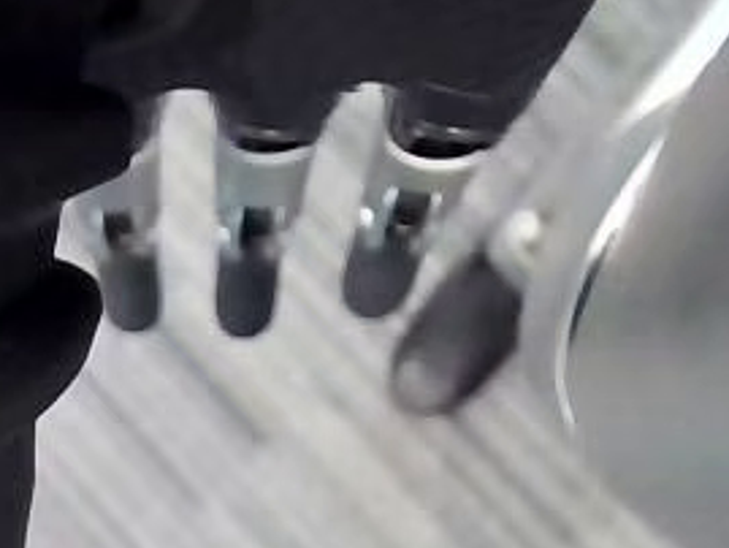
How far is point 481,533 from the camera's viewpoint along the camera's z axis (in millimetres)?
582

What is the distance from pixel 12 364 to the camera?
5.9 cm

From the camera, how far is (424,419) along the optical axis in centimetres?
59.4

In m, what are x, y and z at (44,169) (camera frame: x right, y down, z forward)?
(-0.022, -0.007, 0.055)

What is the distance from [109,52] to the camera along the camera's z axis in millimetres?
79

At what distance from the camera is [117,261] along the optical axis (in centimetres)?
17.0

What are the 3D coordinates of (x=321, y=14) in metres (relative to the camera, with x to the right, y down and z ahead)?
(-0.005, -0.027, 0.093)

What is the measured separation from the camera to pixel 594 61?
23.49 inches

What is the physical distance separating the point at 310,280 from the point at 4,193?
1.829ft

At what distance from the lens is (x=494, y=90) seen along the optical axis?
0.399 ft

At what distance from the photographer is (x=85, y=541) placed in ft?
2.014

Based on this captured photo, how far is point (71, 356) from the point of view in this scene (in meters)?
0.065

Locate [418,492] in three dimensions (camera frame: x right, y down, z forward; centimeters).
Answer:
(3.9, 15.8, 58.9)
